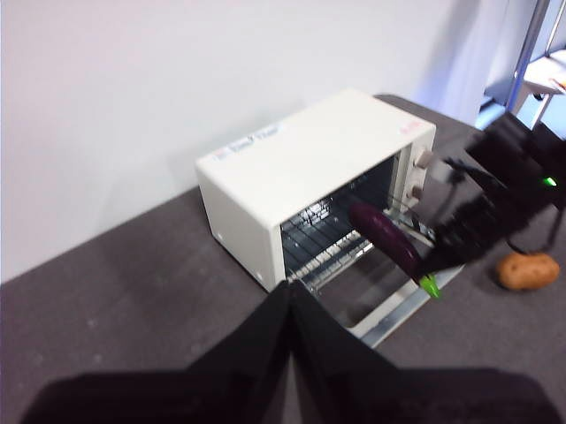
Operator: Is the brown potato @ [526, 269] less than 350 millimeters from the camera?
Robot: no
Operator: What's the distance from my viewpoint to the point at [466, 285] in mm?
Robot: Along the camera's viewing axis, the point at [466, 285] is 685 millimeters out.
Operator: In terms of depth, which comes first from the camera: the point at [456, 54] or the point at [487, 397]?
Robot: Depth-wise, of the point at [456, 54] and the point at [487, 397], the nearer is the point at [487, 397].
Operator: How far do you reckon the brown potato @ [526, 269] is from the point at [418, 111] in mm?
Robot: From the brown potato @ [526, 269] to the point at [418, 111] it is 602 millimeters.
Operator: How far off is the point at [418, 111] from whoever took this picture in mm?
Robot: The estimated depth of the point at [418, 111] from the camera is 1114 millimeters.
Operator: Depth of the point at [116, 306] from the viewer in mm?
Robot: The point at [116, 306] appears at a camera distance of 698 millimeters.
Operator: how far apart the point at [456, 54] and the point at [116, 306]
Report lengths in mm.
Robot: The Euclidean distance from the point at [456, 54] to the point at [116, 306] measures 1292 millimeters.
Operator: Is the point at [31, 400] less than 900 millimeters out from the lens?
Robot: yes
